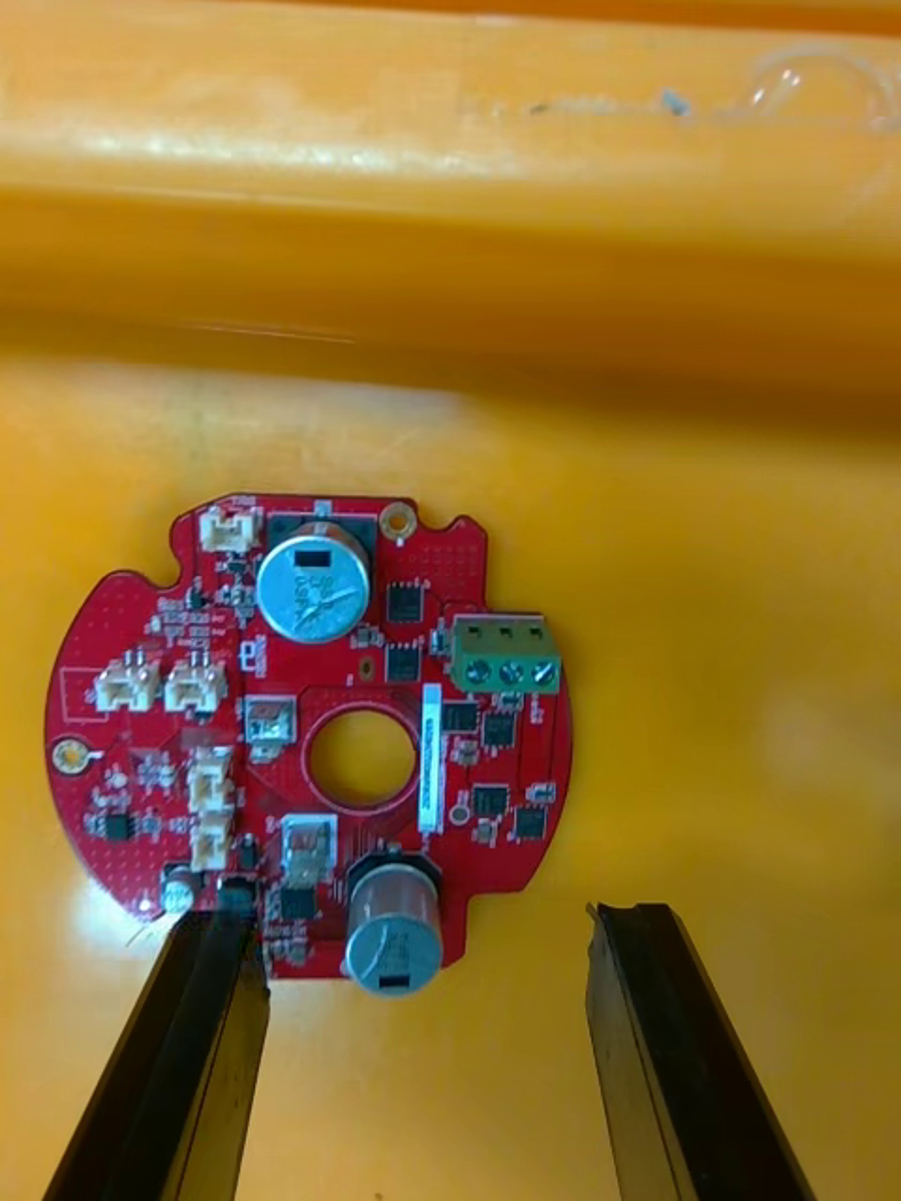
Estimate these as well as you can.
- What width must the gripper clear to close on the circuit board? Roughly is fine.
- 4 in
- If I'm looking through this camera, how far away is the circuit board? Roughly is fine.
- 5 in
